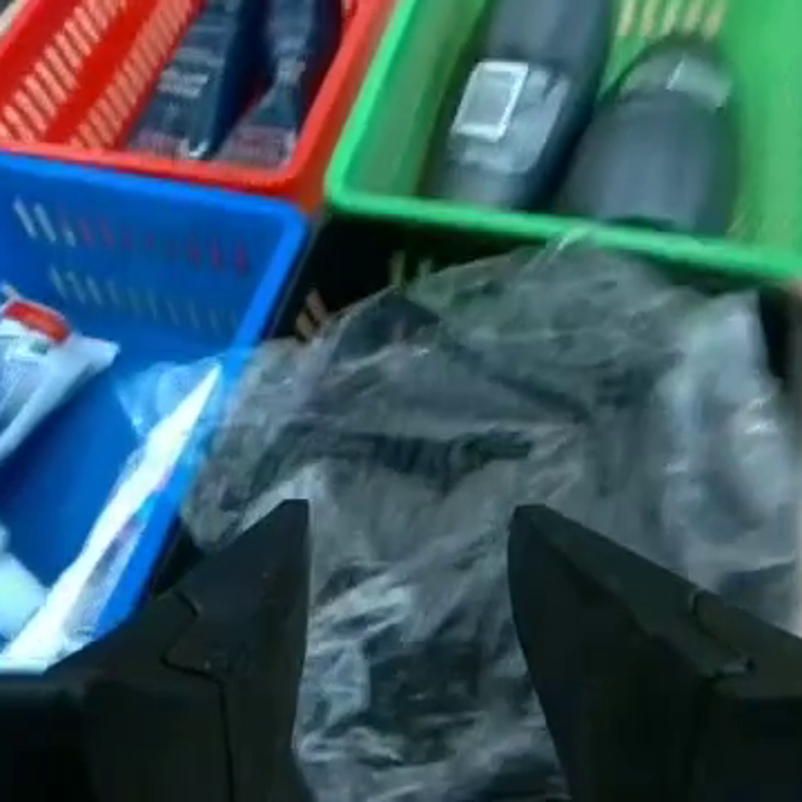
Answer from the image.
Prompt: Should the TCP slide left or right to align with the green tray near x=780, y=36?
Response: right

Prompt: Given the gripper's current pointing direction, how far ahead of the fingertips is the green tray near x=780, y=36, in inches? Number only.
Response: 5.2

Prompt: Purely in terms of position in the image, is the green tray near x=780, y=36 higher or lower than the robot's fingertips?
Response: higher

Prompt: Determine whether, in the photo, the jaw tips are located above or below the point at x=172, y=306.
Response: below

